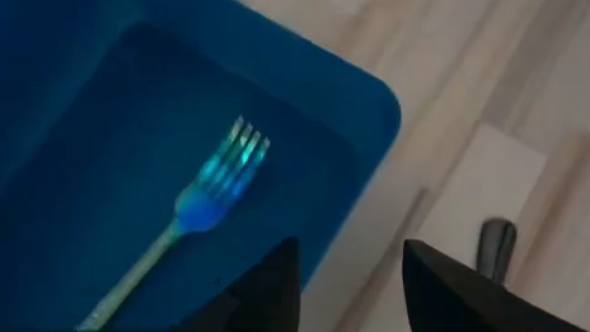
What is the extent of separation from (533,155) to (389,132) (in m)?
0.11

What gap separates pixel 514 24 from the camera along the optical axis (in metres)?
0.24

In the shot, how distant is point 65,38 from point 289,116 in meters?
0.13

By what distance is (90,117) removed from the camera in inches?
9.81

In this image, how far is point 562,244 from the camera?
0.692ft

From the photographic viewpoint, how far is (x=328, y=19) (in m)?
0.25

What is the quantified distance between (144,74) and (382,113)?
0.15 m

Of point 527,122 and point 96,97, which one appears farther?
point 96,97

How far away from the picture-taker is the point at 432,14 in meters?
0.25

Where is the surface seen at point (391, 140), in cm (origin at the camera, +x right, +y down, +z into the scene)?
(4.0, -1.0, 17.0)

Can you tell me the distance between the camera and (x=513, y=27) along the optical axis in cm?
24.1

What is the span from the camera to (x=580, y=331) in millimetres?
59

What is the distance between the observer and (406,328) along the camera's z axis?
0.21 m

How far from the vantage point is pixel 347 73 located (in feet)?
0.60

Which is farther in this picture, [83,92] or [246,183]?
[83,92]

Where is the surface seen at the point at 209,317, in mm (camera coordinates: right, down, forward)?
(-13, 24, 64)

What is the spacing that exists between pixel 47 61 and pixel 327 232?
0.571ft

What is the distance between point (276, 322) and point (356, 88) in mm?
138

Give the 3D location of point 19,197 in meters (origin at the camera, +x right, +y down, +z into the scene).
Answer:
(-0.155, 0.018, 0.241)

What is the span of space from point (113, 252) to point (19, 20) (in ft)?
0.40
